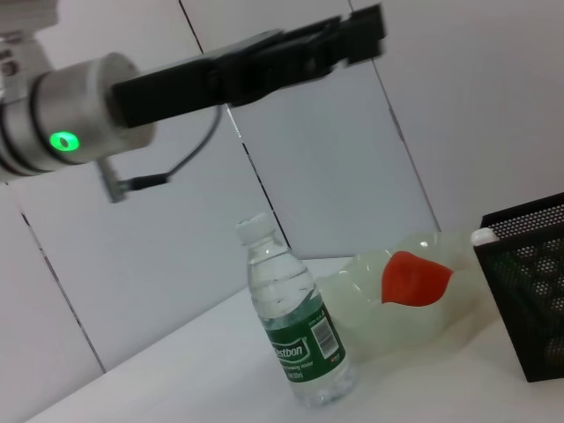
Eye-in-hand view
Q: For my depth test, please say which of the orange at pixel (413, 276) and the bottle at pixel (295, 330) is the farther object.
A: orange
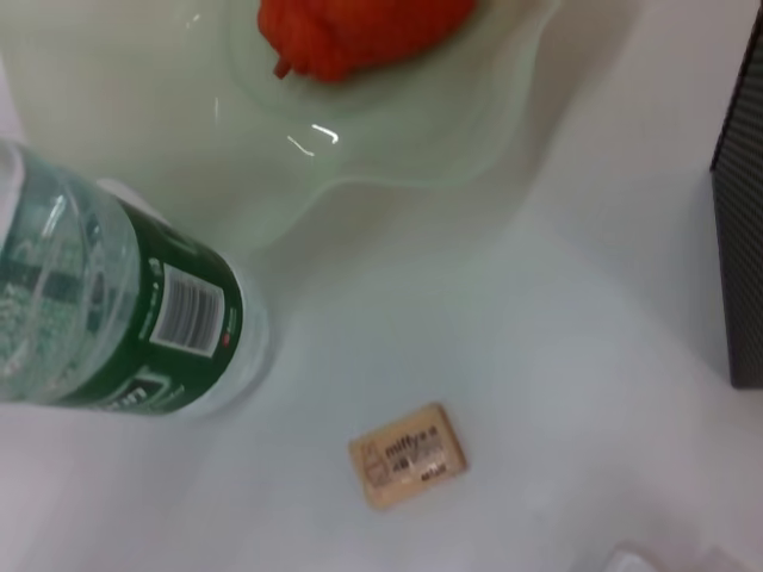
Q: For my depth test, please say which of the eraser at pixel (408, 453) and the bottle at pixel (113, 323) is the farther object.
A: eraser
